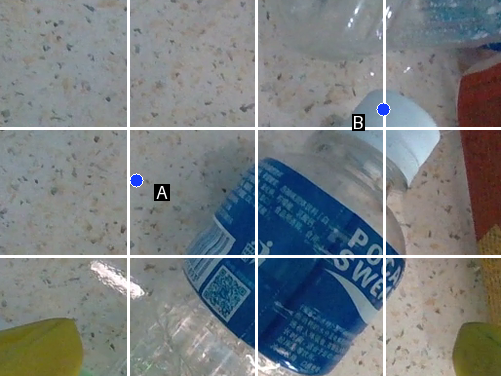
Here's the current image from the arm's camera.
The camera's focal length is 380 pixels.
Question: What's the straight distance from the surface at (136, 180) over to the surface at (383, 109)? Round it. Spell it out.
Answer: ten centimetres

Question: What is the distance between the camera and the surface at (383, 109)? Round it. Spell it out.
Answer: thirteen centimetres

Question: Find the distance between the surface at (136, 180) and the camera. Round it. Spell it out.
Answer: sixteen centimetres

